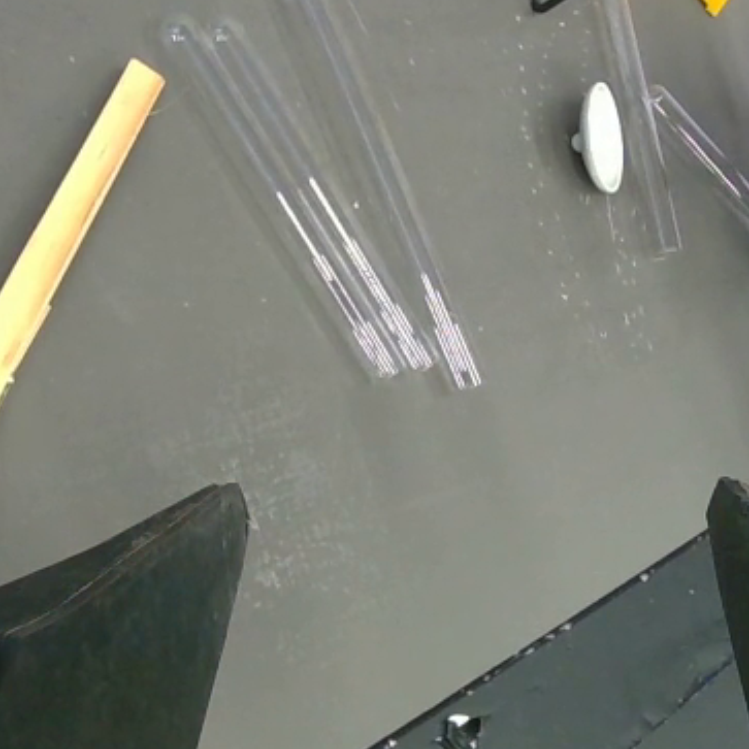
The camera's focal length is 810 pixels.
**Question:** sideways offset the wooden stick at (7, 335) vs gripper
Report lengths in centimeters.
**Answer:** From here, 13.2 cm to the left.

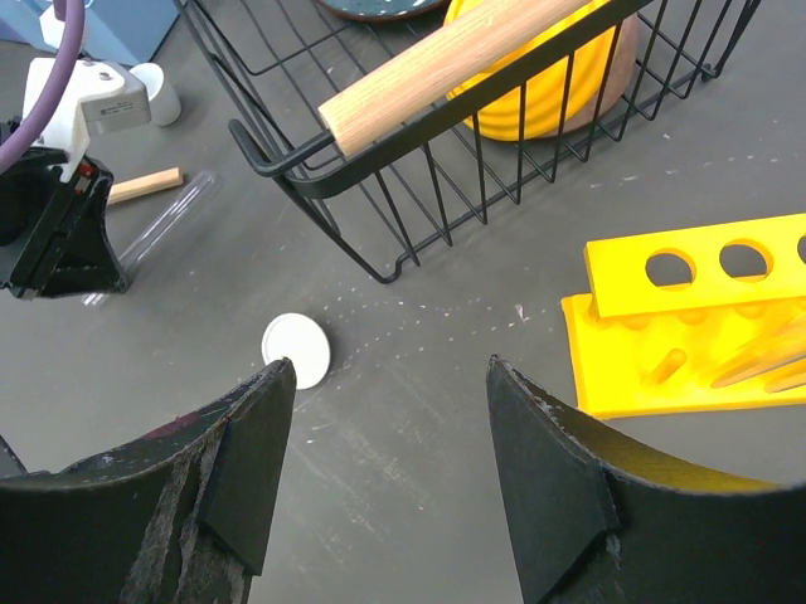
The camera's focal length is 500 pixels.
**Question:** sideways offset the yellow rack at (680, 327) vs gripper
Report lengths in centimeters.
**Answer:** From here, 16.8 cm to the right.

